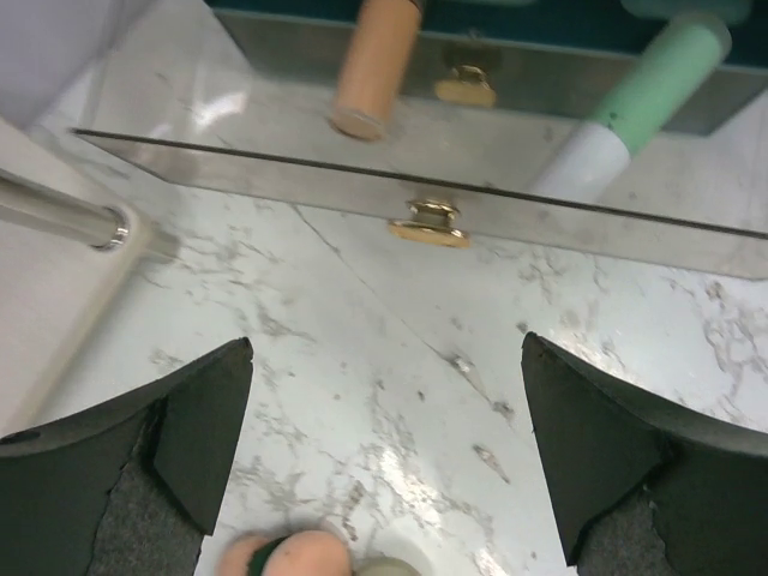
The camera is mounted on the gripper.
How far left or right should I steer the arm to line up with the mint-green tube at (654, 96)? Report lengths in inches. right by 5.0 in
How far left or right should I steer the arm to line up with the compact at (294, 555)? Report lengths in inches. left by 2.4 in
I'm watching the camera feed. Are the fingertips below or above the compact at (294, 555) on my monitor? above
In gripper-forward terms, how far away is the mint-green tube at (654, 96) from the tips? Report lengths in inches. 5.1 in
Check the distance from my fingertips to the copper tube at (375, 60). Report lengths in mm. 161 mm
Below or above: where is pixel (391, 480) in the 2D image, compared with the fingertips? below
